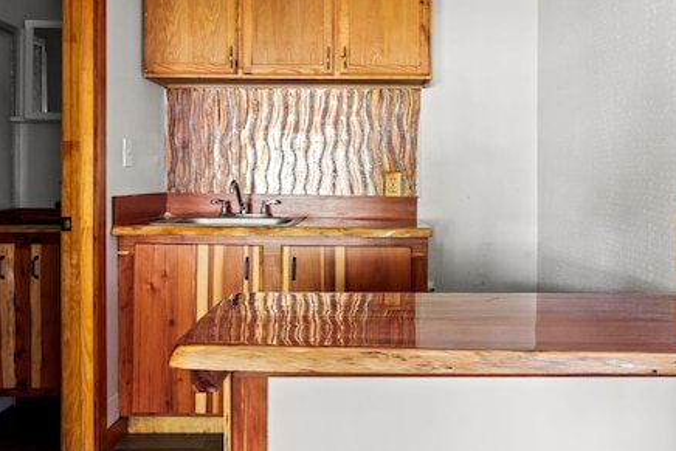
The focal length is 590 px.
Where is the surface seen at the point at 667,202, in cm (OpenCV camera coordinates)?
(105, -7, 183)

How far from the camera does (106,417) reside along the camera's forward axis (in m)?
2.64

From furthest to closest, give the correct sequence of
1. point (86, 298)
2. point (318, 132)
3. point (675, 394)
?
point (318, 132) → point (86, 298) → point (675, 394)

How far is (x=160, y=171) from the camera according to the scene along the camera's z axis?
10.9 feet

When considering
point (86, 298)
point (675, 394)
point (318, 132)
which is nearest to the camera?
point (675, 394)

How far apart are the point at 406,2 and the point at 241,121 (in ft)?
3.68

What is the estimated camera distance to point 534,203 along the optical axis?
333cm

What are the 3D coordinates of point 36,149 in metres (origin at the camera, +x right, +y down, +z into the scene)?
(-1.68, -0.43, 3.40)

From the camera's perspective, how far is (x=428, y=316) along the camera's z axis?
1225mm

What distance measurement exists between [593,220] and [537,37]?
4.30 feet

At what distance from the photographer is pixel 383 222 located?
3.31m

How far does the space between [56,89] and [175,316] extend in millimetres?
1613

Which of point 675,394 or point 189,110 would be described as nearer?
point 675,394

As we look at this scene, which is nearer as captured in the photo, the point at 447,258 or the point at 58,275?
the point at 58,275

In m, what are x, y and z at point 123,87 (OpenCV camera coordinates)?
(-1.00, -0.65, 2.80)

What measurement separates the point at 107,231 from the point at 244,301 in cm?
152

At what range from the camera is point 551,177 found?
306 cm

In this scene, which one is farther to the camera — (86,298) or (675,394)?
(86,298)

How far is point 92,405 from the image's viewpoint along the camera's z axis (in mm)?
2544

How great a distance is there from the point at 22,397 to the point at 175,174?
1.36 meters

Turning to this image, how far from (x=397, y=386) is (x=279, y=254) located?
1.64m

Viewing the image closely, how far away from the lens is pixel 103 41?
2549 millimetres

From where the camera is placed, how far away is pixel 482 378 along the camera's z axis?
115 cm
